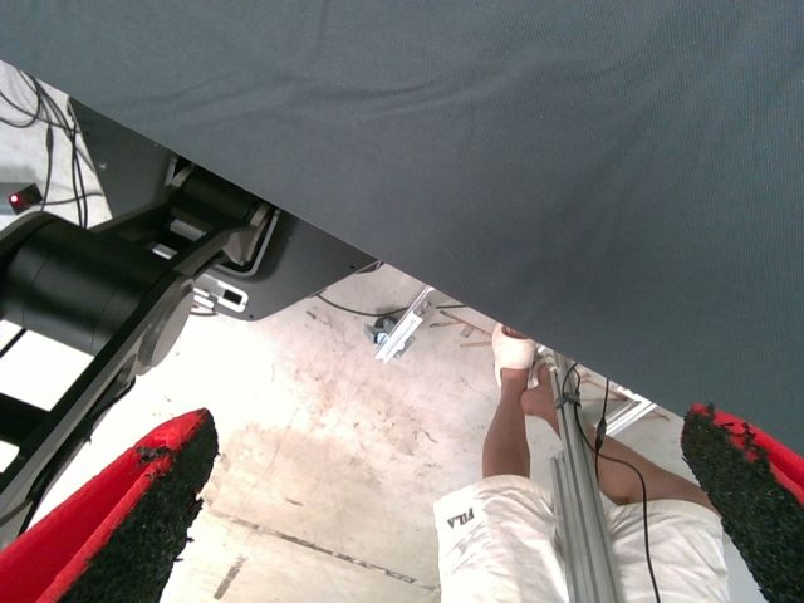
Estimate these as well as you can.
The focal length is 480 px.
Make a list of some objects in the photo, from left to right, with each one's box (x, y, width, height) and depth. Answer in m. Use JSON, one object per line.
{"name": "black box with red light", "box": [0, 183, 43, 32], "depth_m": 1.084}
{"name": "white shorts", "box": [435, 475, 294, 128], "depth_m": 0.822}

